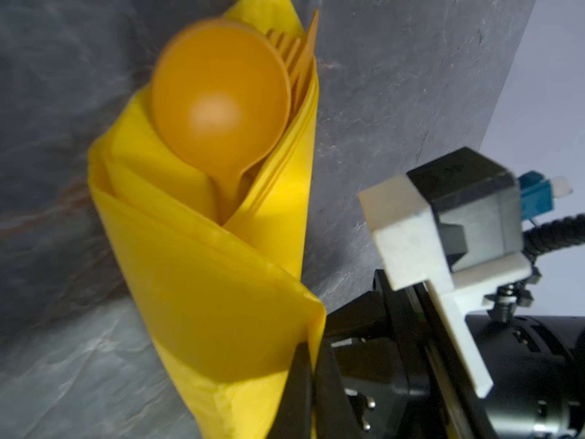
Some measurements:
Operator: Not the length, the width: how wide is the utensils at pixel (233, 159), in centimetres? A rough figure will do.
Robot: ~4 cm.
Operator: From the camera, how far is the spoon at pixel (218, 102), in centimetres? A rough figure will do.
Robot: ~7 cm.
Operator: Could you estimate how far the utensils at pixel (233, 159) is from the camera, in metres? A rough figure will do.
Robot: ~0.08 m.
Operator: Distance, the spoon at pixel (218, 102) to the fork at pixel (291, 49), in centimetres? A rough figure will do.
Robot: ~3 cm.
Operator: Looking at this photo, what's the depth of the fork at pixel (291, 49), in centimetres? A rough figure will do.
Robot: ~8 cm.
